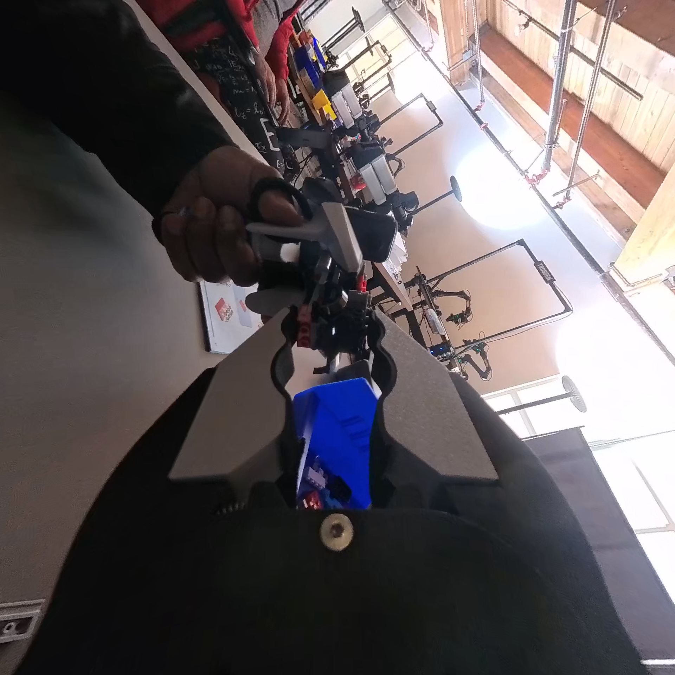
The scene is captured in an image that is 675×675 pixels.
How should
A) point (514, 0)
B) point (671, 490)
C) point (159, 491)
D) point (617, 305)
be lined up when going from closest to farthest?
point (159, 491) < point (671, 490) < point (617, 305) < point (514, 0)

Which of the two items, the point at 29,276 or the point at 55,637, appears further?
the point at 29,276

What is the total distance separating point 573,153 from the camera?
348.4 centimetres

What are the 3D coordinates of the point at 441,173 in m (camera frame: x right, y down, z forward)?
(1.687, -2.657, 4.597)

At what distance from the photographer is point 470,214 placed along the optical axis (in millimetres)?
4241

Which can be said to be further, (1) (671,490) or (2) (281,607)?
(1) (671,490)

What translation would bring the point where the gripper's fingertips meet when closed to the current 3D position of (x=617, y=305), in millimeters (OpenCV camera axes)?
(3171, -345, 3053)

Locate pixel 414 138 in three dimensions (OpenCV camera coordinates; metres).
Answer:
(1.161, -2.992, 4.262)

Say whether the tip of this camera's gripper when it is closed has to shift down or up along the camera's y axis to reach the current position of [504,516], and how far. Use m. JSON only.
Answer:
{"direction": "down", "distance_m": 0.051}

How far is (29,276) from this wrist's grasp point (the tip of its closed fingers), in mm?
175

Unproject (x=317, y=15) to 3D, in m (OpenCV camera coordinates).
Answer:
(-0.315, -5.192, 4.573)

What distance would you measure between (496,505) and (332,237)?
13.2 centimetres

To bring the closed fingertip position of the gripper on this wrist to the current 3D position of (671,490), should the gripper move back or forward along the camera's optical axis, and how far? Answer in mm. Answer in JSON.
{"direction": "forward", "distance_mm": 2507}

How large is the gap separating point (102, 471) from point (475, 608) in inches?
7.58

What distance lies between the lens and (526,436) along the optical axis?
10.699 feet

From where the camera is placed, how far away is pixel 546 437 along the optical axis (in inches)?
114.19

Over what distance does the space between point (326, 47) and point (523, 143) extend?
3664 millimetres

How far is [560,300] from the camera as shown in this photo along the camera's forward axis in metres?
2.523

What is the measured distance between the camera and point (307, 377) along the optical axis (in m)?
0.389

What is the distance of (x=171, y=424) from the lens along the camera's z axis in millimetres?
73

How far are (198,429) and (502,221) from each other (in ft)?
16.035

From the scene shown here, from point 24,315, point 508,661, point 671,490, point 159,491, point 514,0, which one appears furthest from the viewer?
point 514,0

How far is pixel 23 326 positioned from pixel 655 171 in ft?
15.437

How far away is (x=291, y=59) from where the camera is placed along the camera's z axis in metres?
2.057

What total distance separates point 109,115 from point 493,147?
5.626 meters

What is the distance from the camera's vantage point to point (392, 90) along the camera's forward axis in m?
4.889

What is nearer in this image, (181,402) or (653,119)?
(181,402)
